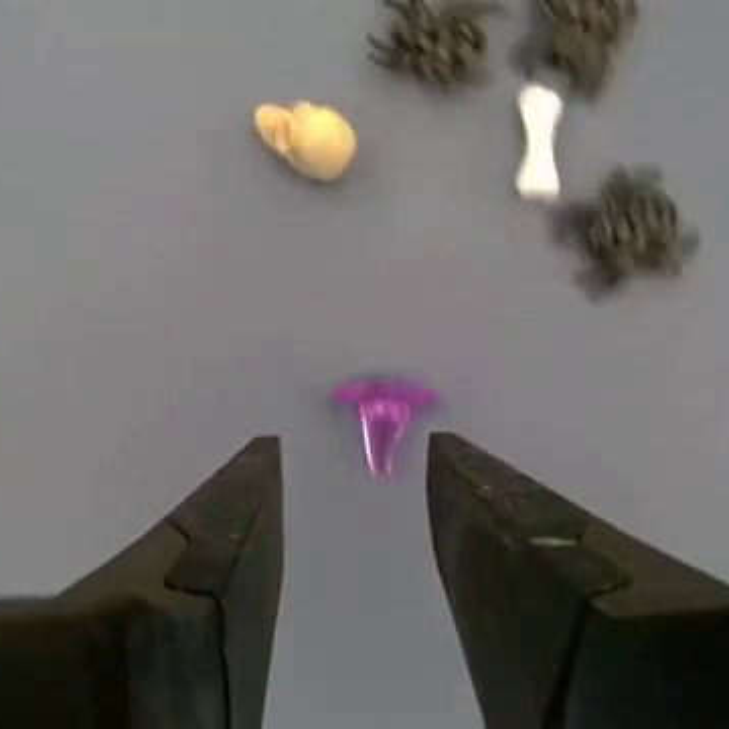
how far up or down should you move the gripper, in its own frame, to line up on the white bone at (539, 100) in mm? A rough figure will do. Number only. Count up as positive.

59

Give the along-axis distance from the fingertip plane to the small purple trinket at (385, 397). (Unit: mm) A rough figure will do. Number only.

44

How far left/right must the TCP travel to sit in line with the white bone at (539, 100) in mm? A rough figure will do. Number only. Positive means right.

47

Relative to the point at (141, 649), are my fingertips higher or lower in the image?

Higher

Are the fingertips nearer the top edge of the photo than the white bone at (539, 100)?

No

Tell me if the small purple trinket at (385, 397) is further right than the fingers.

Yes

